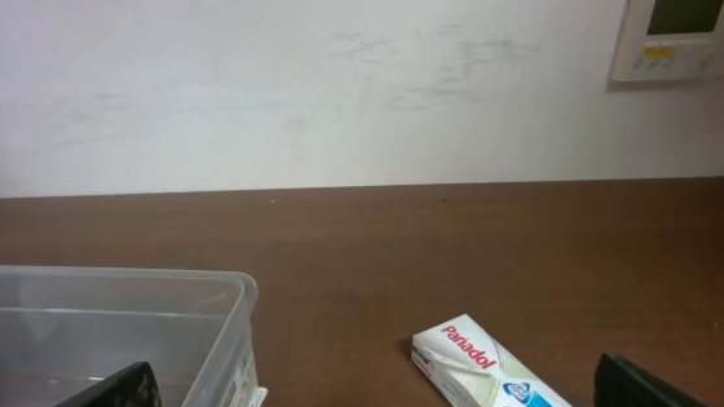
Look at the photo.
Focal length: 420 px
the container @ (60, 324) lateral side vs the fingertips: left
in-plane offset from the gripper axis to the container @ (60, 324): left 0.210 meters; down 0.109 meters
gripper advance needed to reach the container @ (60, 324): 0.163 meters
